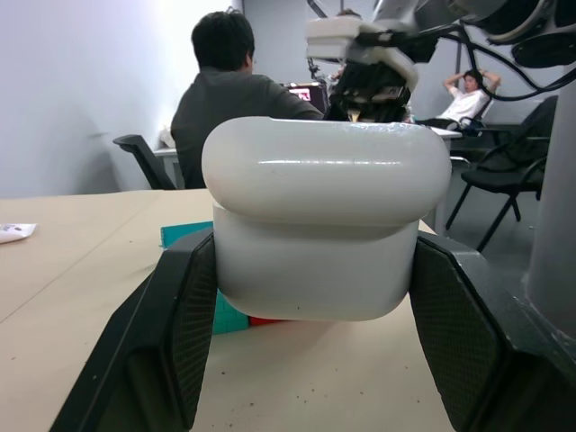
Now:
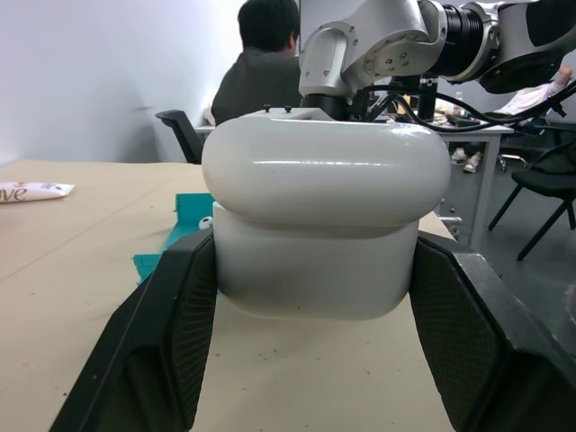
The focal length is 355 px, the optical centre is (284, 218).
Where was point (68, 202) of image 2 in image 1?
[32, 243]
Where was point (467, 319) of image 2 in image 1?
on the gripper
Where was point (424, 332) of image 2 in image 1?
on the gripper
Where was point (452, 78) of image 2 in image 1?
moved
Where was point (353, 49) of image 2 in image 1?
moved
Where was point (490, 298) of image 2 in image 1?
on the gripper
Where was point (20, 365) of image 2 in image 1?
out of view
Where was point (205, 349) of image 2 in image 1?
on the gripper
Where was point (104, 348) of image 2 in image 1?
on the gripper
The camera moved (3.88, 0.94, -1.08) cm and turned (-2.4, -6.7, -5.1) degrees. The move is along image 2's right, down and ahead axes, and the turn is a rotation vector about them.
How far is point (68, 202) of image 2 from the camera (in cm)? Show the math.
In image 1: (32, 243)
Lens distortion: small
With the camera's turn undone = (32, 243) rotated by (2.4, 6.7, 5.1) degrees = (90, 208)
Shift in x = 90 - 68 = 22 px
Pixels from centre = 90 - 284 = -194 px
Depth = (focal length * move right - pixels from centre * move ahead) / shift = (355 * 3.88 - (-194) * (-1.08)) / 22 = (1377.4 - 209.52) / 22 = 1167.88 / 22 = 53.1 cm
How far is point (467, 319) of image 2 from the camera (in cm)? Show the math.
In image 1: it moves with the camera, so can't triangulate
Depth by eye ~ 6.4 cm
